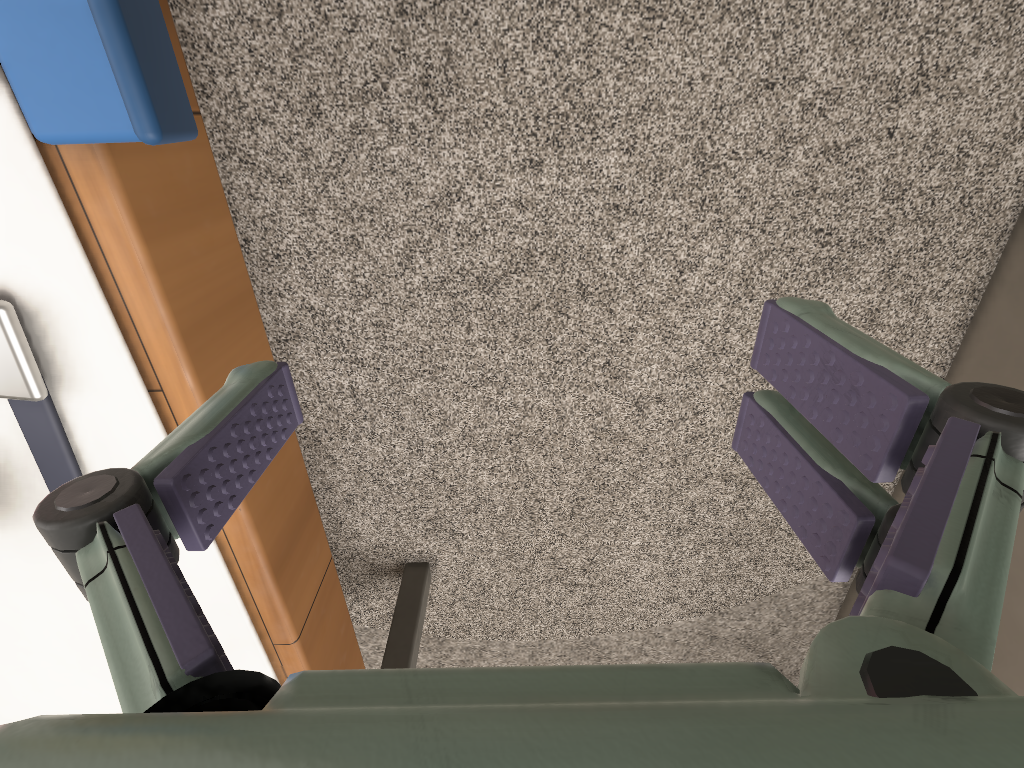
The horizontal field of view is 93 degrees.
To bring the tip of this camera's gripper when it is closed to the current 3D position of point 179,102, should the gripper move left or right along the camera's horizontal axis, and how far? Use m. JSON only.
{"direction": "left", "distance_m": 0.194}

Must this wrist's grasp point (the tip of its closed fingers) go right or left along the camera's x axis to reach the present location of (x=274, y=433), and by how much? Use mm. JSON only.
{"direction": "left", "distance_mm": 60}

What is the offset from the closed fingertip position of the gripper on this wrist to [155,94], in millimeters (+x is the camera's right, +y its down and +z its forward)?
(-178, -143, 108)

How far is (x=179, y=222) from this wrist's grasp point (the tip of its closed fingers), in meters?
0.442

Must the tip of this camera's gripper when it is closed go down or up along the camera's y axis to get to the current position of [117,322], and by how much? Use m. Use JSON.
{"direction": "up", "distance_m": 0.052}

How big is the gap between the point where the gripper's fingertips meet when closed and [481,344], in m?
1.084

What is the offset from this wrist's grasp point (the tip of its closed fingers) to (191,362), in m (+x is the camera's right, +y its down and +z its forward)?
(-0.292, -0.019, 0.308)

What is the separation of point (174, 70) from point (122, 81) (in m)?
0.079

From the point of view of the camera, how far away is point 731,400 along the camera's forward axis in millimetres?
1286

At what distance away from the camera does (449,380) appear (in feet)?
4.122

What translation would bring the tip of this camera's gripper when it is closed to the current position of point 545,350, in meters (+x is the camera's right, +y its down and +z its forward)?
(0.082, -0.084, 1.085)

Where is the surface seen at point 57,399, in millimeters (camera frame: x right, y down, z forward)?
(-409, 14, 435)

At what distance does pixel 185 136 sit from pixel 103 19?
0.074 meters

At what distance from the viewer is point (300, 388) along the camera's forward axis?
1.268 m

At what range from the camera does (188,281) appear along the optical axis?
1.432 feet

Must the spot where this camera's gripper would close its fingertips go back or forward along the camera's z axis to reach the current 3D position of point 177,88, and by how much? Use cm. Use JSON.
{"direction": "forward", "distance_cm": 15.1}

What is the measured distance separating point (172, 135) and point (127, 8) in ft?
0.173

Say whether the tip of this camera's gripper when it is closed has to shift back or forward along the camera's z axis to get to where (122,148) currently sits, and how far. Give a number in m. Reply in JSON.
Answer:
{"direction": "forward", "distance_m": 0.236}

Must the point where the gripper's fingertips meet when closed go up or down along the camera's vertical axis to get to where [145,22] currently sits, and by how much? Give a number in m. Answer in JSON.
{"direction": "up", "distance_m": 0.184}

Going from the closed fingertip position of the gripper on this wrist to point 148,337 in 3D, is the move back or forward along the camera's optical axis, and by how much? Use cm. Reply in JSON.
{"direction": "forward", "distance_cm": 28.7}
